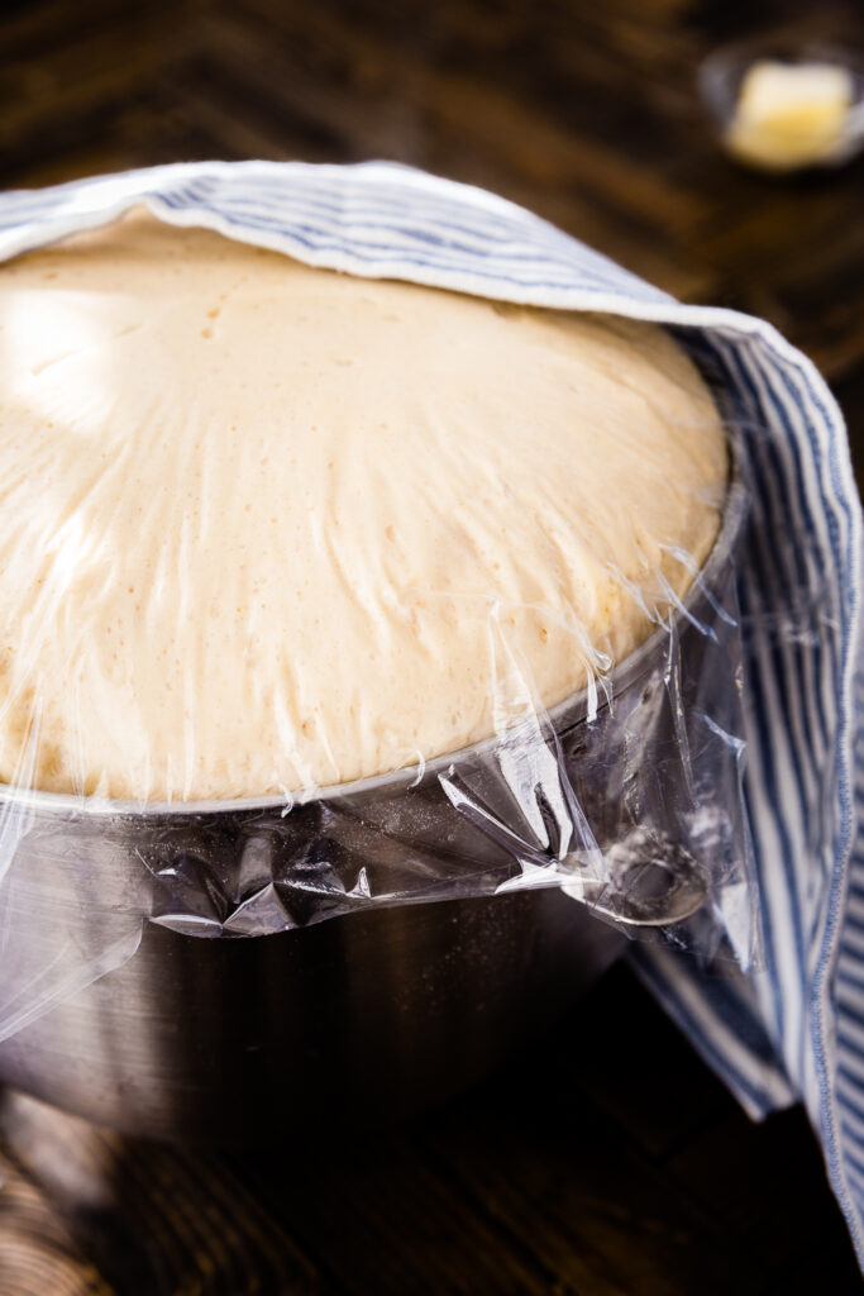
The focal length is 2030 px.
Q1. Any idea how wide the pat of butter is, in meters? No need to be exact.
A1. 0.04 m.

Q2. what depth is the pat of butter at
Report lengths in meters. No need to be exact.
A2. 0.70 m.

